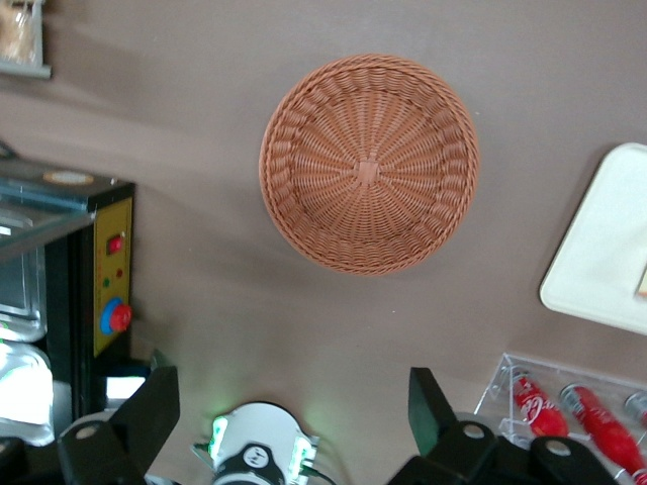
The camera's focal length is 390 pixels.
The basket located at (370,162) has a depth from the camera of 0.567 m.
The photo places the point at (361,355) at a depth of 0.684 m.
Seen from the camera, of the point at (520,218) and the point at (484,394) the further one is the point at (484,394).
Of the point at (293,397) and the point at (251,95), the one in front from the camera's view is the point at (251,95).
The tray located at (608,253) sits 0.595 m from the camera.
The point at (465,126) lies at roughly 0.501 m from the camera.
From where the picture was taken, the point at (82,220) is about 0.491 m away.
